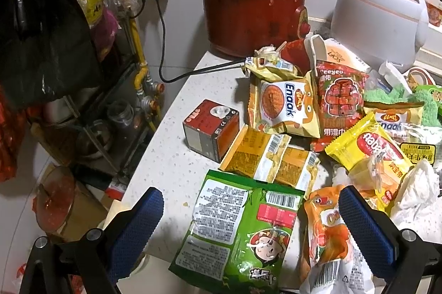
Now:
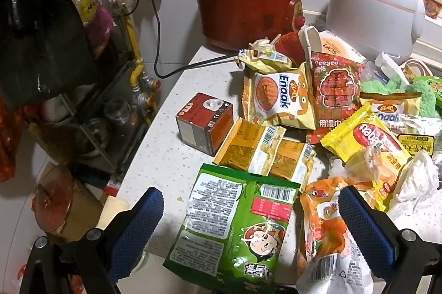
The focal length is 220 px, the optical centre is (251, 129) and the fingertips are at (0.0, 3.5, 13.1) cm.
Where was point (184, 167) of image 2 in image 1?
[189, 172]
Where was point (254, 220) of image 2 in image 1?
[260, 226]
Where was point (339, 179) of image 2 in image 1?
[342, 187]
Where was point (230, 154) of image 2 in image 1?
[235, 161]
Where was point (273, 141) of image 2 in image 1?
[279, 148]
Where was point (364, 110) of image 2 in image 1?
[367, 119]
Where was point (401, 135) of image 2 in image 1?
[403, 143]
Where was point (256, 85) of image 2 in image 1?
[262, 93]
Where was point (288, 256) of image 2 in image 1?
[292, 262]
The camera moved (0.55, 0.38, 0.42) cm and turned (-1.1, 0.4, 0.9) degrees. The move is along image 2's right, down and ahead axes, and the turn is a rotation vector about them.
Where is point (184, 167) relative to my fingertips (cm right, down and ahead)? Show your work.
In image 1: (189, 172)
Lens distortion: small
Corrected for the turn = (189, 172) rotated by (1.1, -0.4, -0.9) degrees = (188, 169)
Disparity in x = 188 − 184 = 4 px, too small to triangulate
Depth ≈ 26.3 cm
Right of the camera ≈ -8.5 cm
Down from the camera ≈ 4.7 cm
From the fingertips = (right, down, depth) − fingertips = (-8.5, 4.7, 26.3) − (0.0, 3.5, 13.1) = (-8.5, 1.2, 13.2) cm
Between the fingers? no
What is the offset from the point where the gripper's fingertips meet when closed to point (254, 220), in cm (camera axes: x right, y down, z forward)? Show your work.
In image 1: (260, 226)
Lens distortion: small
Corrected for the turn = (260, 226) rotated by (1.1, -0.4, -0.9) degrees = (260, 221)
Disparity in x = 260 − 254 = 6 px, too small to triangulate
Depth ≈ 19.4 cm
Right of the camera ≈ 0.2 cm
Down from the camera ≈ 8.5 cm
From the fingertips = (right, down, depth) − fingertips = (0.2, 8.5, 19.4) − (0.0, 3.5, 13.1) = (0.2, 5.0, 6.3) cm
Between the fingers? no
